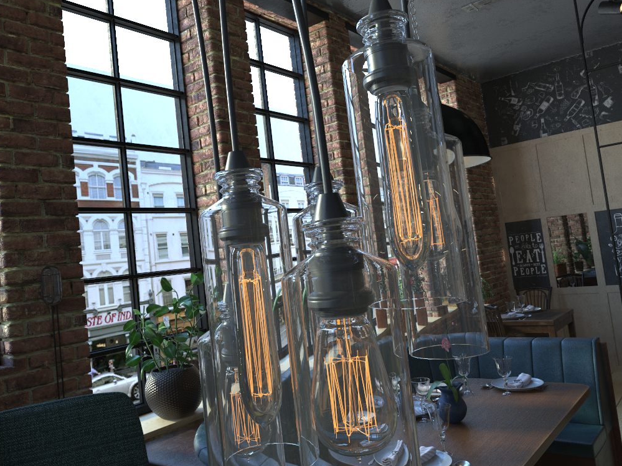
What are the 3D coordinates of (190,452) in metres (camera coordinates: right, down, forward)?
(-0.47, 0.86, 2.14)

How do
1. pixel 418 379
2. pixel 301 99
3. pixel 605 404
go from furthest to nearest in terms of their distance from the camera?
pixel 301 99 > pixel 605 404 > pixel 418 379

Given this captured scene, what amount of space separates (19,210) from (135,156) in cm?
90

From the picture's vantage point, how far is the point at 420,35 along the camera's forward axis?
16.0 ft

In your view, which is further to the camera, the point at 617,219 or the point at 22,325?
the point at 617,219

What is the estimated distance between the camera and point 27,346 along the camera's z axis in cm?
198

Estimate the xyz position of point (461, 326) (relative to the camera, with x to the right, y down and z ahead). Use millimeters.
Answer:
(143, 89, 541)

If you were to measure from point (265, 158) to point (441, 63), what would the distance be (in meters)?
2.91

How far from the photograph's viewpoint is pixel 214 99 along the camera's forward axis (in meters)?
2.99

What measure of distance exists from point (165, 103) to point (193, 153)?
1.06 ft

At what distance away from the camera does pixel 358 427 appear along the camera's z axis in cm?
33

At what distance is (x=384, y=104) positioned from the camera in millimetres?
444

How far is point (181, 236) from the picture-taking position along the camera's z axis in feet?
9.93

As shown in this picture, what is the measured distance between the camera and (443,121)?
2.53m

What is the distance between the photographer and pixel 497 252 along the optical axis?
6.35 m

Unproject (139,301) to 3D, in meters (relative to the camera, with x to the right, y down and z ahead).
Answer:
(-0.87, 0.35, 2.72)

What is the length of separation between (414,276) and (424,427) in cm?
238

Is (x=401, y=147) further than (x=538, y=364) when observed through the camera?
No

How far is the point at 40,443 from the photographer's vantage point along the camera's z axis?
1750 mm

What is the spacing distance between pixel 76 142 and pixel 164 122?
0.59 m

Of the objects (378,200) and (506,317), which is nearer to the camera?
(378,200)

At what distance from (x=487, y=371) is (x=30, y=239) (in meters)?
2.94

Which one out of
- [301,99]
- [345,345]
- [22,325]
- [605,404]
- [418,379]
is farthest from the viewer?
[301,99]
